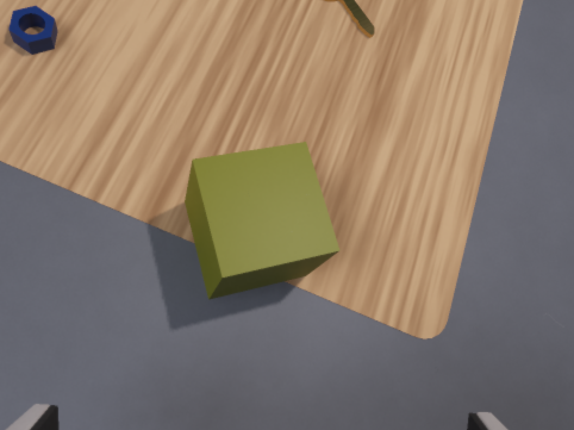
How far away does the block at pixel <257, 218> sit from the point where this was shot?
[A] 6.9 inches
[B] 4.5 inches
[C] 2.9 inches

A

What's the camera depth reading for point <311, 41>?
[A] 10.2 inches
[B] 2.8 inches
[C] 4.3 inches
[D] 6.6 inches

A

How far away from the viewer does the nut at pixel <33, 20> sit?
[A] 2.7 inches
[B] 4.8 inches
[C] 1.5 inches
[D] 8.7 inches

D

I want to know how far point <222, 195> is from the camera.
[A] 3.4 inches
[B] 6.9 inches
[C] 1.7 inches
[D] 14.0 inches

B

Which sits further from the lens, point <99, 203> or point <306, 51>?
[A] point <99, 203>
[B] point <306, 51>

B

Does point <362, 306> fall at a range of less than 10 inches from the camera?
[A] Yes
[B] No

A

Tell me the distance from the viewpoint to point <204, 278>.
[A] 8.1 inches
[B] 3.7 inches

A

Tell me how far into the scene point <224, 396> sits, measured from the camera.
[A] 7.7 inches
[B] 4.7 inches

A

